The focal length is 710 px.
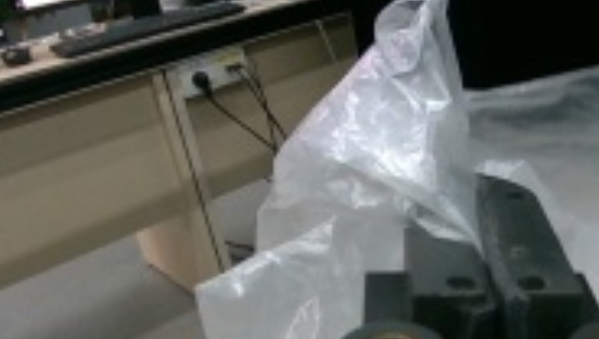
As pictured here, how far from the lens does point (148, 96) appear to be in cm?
167.1

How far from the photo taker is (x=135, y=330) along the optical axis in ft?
6.501

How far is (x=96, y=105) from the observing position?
5.297 ft

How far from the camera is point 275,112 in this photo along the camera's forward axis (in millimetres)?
1829

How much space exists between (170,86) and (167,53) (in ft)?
1.748

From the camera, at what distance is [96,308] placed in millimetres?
2150

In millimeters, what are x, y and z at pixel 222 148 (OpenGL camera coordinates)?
(-179, 51, -1779)

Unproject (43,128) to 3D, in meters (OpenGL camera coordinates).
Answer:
(-0.522, 0.084, -1.567)

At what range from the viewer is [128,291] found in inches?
87.04

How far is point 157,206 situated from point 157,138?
6.56 inches

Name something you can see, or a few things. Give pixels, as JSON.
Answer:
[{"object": "film", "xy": [398, 145]}]

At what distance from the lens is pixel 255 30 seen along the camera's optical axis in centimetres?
125.6

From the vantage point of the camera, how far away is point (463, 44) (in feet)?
4.782

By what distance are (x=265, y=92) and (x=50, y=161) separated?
519 millimetres
